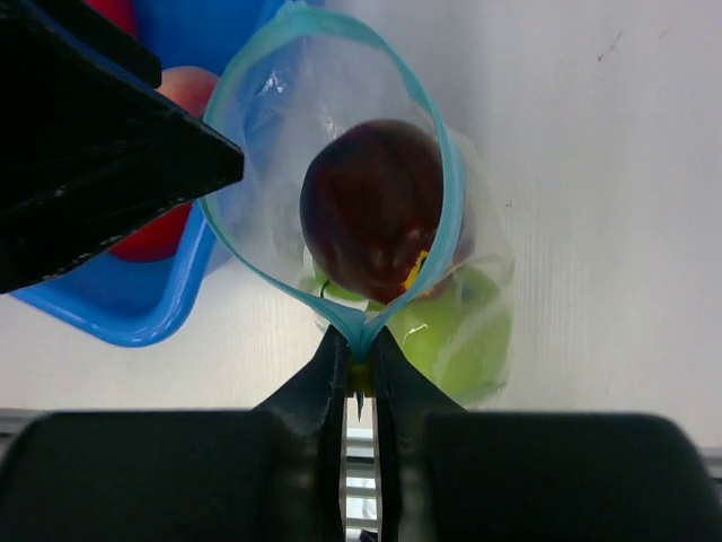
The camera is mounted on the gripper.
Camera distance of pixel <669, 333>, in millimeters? 336mm
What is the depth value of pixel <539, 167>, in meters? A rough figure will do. 0.33m
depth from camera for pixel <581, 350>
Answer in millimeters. 345mm
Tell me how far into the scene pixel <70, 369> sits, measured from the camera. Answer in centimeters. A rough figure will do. 40cm
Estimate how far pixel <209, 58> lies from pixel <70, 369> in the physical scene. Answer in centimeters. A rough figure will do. 30cm
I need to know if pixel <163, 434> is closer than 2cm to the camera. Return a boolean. false
